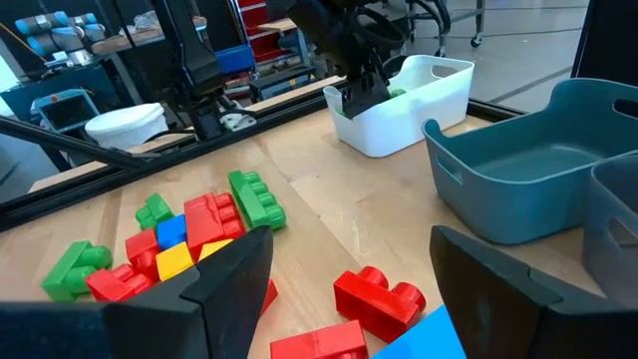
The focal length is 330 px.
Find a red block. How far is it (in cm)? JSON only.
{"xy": [386, 309], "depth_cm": 22.0}
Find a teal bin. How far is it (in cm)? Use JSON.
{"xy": [512, 168], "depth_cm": 37.1}
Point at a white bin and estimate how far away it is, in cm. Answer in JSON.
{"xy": [382, 131], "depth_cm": 41.8}
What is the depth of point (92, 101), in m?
2.071
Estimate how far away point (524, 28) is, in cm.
364.4
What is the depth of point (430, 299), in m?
0.257
